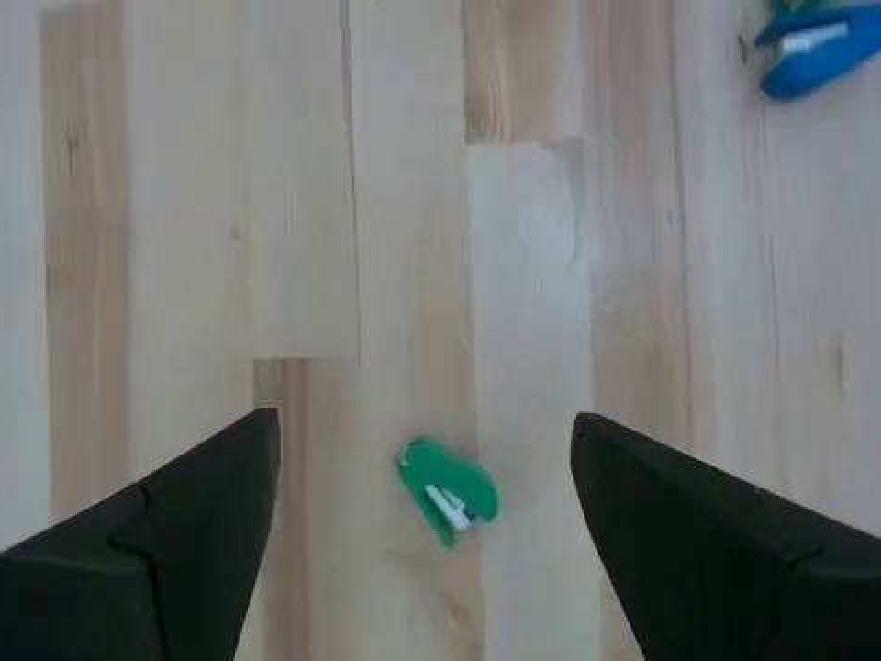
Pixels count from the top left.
fingertips—the small blue plastic stapler located at (825, 39) distance? In mm, please. Digits only. 207
